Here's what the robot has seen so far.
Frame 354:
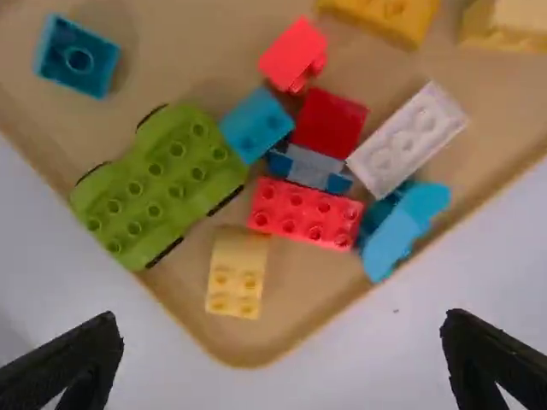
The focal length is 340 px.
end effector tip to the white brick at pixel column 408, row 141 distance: 5.3 inches
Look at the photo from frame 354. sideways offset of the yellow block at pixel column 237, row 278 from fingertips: 1.0 inches left
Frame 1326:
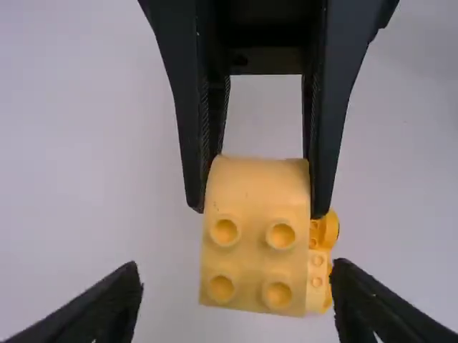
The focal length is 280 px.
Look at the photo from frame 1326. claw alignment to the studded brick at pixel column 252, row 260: 0.2 inches right, 0.6 inches up
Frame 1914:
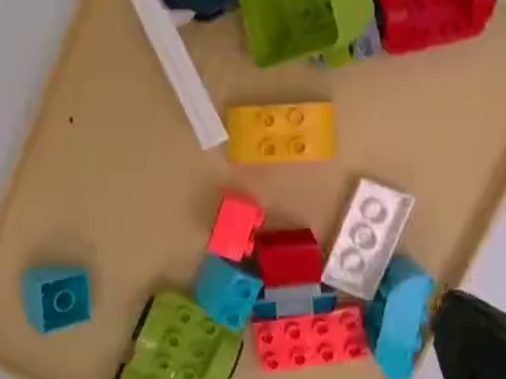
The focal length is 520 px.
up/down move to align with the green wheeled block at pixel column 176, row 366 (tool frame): 7.2 inches down
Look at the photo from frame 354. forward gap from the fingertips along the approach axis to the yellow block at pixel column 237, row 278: 3.4 inches
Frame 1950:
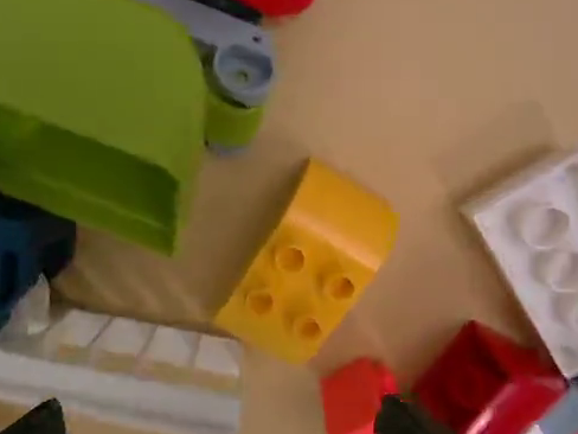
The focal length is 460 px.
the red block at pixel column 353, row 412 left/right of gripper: right
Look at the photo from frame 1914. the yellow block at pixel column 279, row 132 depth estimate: 11.3 inches
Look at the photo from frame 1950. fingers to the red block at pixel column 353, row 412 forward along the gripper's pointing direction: 1.6 inches
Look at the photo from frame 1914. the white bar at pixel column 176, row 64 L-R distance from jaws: 0.2 inches left
